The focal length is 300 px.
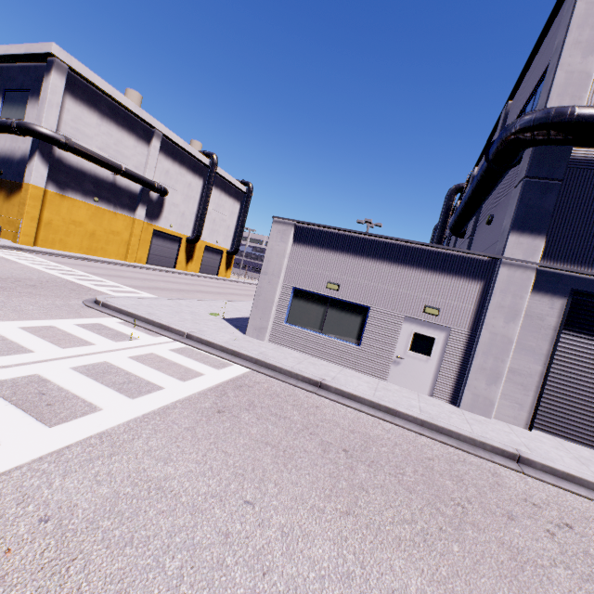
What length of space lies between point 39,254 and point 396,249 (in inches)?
1052

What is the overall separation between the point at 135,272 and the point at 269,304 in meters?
21.2

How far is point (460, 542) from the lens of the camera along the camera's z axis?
4.13 metres

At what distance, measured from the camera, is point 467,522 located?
4.59 meters

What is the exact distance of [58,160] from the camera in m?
25.6

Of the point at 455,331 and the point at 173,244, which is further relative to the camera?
the point at 173,244

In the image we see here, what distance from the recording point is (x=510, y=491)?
580 centimetres

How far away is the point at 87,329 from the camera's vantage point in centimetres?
891

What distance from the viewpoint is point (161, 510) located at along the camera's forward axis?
3465 mm

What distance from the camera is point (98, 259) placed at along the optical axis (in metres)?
28.1

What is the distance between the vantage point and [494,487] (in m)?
5.78

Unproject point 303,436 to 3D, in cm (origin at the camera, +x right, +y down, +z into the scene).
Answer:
(12, 277, 589)

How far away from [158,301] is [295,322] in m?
7.55

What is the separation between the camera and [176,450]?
179 inches

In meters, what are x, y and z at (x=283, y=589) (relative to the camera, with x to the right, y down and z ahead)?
(-0.13, 2.88, 2.92)

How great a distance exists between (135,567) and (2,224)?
113 feet

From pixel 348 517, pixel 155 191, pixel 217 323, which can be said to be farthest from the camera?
pixel 155 191

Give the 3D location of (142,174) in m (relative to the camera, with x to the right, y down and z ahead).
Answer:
(-17.22, -13.60, 33.09)

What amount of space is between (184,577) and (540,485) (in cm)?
729

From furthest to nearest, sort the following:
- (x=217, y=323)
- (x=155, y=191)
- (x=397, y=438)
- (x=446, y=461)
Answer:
(x=155, y=191) → (x=217, y=323) → (x=397, y=438) → (x=446, y=461)

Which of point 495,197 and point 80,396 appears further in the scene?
point 495,197

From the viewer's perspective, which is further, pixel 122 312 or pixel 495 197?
pixel 495 197

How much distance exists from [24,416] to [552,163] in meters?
13.7
